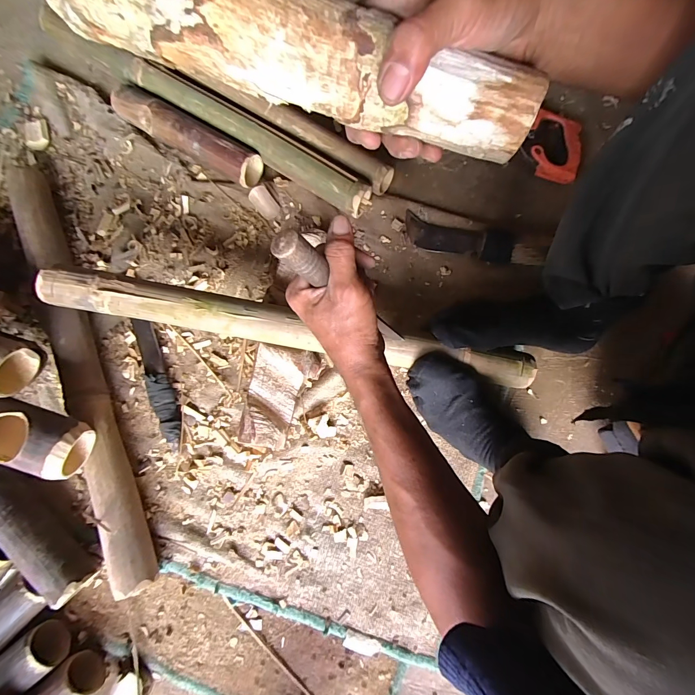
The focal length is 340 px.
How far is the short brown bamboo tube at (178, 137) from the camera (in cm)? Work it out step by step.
Endpoints: (111, 92), (260, 181)
Real size ≈ 29.0 cm
Size in pixels = √((260 − 111)² + (181 − 92)²) = 174 px
Distance = focal length × real size / size in pixels = 340 × 29.0 / 174 = 56.7 cm
